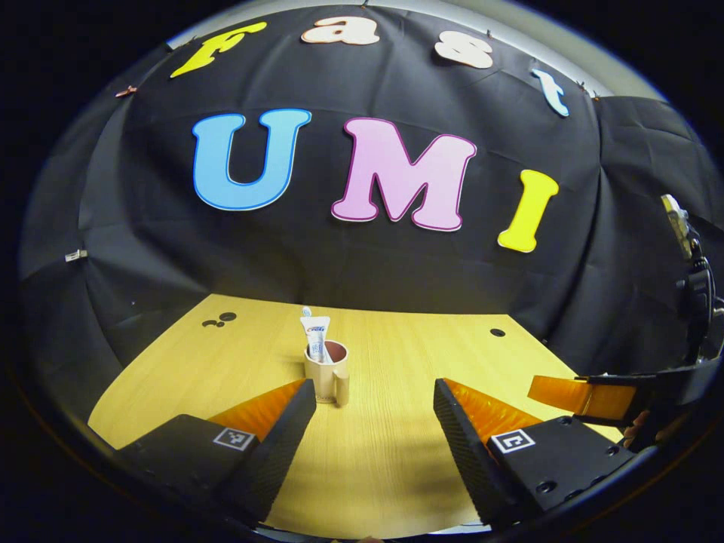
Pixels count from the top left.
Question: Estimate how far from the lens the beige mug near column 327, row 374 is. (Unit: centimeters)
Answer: 36.1

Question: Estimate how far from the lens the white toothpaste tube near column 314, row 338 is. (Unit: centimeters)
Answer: 37.2

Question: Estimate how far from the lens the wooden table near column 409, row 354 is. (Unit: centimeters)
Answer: 54.5

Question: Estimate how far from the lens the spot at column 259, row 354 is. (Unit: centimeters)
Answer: 47.1

